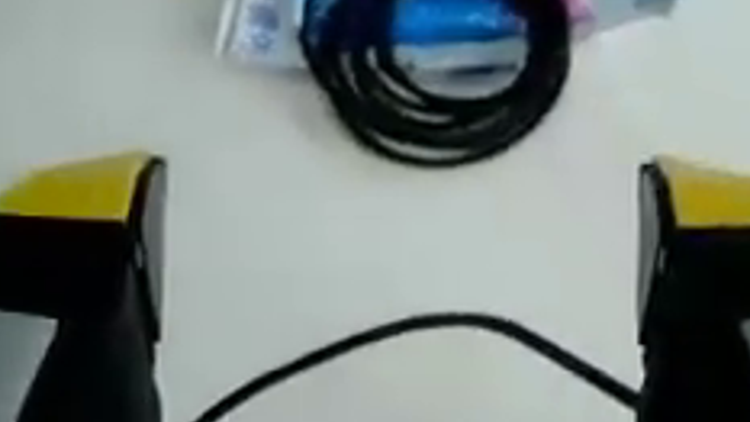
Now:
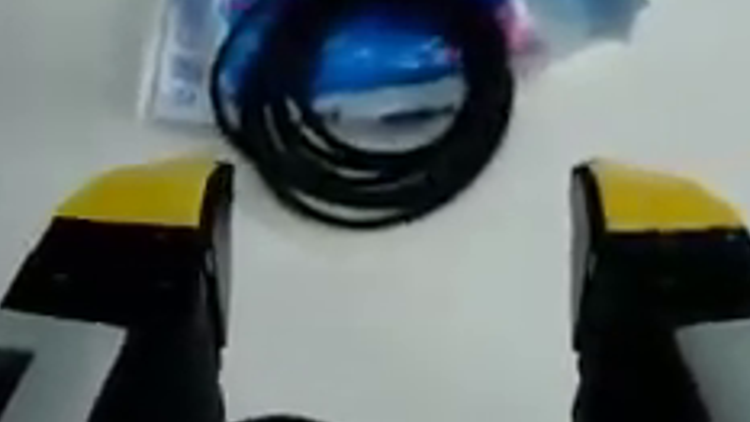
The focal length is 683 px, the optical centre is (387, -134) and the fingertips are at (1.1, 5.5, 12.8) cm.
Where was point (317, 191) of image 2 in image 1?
[390, 132]
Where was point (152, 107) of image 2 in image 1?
[229, 51]
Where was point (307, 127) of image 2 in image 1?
[384, 73]
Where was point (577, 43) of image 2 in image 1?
[624, 15]
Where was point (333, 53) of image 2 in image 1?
[409, 9]
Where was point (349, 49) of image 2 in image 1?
[424, 7]
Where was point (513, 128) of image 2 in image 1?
[569, 86]
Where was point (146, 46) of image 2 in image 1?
out of view
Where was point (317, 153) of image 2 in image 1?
[392, 97]
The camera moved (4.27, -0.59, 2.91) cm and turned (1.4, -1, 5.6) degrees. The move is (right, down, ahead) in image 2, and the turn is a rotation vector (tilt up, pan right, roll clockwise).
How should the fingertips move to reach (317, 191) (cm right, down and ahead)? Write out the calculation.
In image 1: (390, 132)
Lens distortion: too large to triangulate
Estimated depth ≈ 22.0 cm
Right of the camera ≈ -2.5 cm
Down from the camera ≈ 11.4 cm
From the fingertips = (right, down, depth) - fingertips = (-2.5, 11.4, 22.0) - (1.1, 5.5, 12.8) = (-3.6, 5.9, 9.2) cm
Is that point where the fingertips would close? no
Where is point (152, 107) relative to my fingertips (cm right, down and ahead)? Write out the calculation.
In image 1: (229, 51)
Lens distortion: too large to triangulate
Estimated depth ≈ 26.4 cm
Right of the camera ≈ -9.9 cm
Down from the camera ≈ 10.2 cm
From the fingertips = (right, down, depth) - fingertips = (-9.9, 10.2, 26.4) - (1.1, 5.5, 12.8) = (-11.0, 4.7, 13.6) cm
Is that point where the fingertips would close? no
